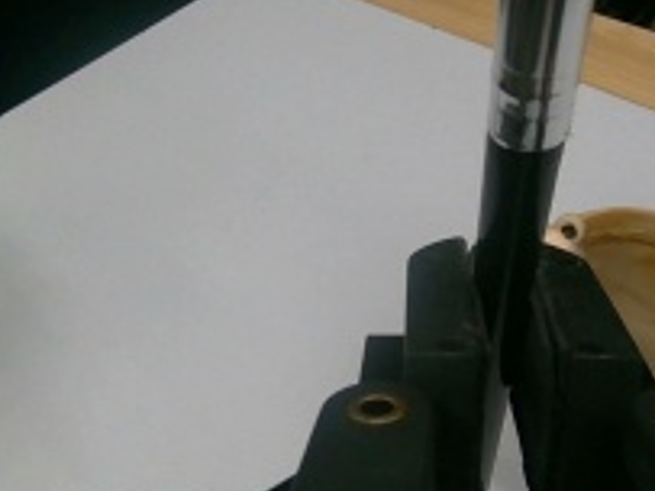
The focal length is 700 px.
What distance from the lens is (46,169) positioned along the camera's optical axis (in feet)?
1.58

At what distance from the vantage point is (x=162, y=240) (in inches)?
16.13

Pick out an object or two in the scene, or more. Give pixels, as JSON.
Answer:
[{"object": "pen", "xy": [530, 82]}]

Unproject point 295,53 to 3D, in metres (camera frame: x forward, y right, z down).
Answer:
(0.512, -0.021, -0.136)

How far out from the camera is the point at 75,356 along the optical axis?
36.6cm

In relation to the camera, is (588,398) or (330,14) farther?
(330,14)

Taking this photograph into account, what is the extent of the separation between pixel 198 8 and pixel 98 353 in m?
0.33

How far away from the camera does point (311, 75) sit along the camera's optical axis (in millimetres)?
488

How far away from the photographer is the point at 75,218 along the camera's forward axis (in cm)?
44.1

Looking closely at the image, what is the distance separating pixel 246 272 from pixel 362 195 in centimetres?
7.7

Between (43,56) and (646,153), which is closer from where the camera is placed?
(646,153)

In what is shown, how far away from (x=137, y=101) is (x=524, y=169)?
471 mm

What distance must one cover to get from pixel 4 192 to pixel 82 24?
368 millimetres

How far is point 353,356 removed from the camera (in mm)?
323

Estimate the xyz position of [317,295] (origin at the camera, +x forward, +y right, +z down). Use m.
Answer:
(0.354, -0.004, 0.025)

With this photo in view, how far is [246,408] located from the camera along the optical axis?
12.58 inches

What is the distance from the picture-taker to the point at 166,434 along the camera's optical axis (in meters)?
0.32

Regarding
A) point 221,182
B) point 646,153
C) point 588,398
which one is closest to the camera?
point 588,398
